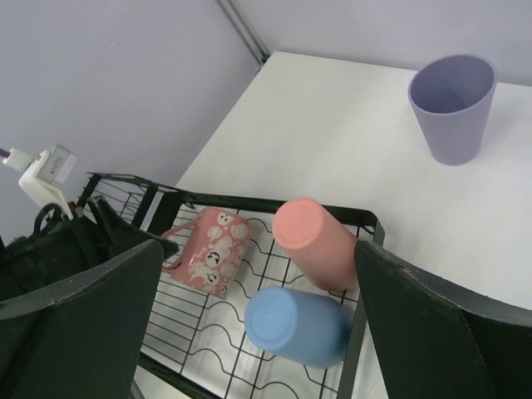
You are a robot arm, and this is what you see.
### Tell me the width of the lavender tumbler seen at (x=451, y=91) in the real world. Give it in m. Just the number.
0.086

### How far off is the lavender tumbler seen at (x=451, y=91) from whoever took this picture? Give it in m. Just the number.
0.406

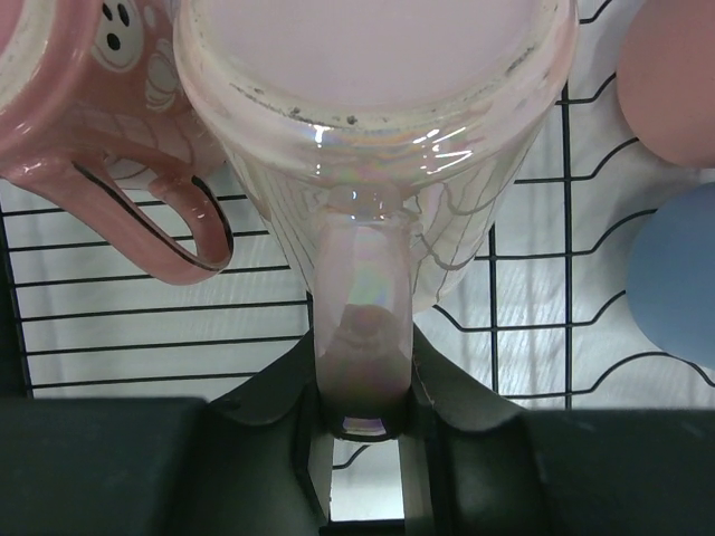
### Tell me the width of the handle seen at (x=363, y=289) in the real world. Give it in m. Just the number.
0.018

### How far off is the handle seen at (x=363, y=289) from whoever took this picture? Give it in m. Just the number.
0.079

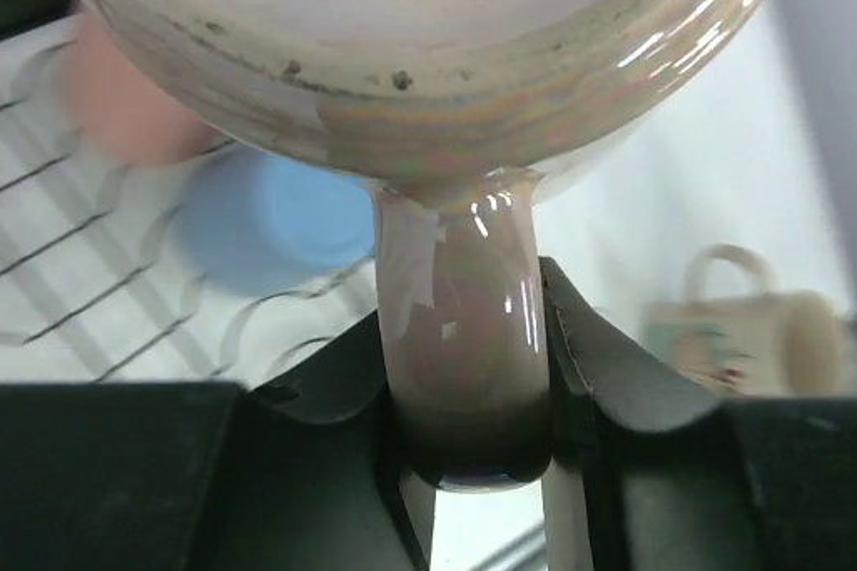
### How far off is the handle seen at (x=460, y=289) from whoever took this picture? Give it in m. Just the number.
0.081

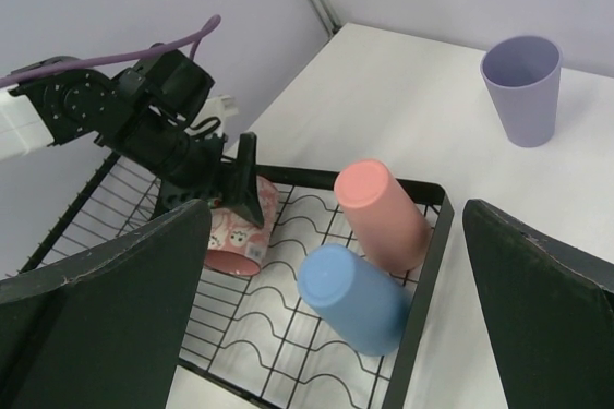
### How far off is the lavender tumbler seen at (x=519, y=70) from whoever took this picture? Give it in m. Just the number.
0.533

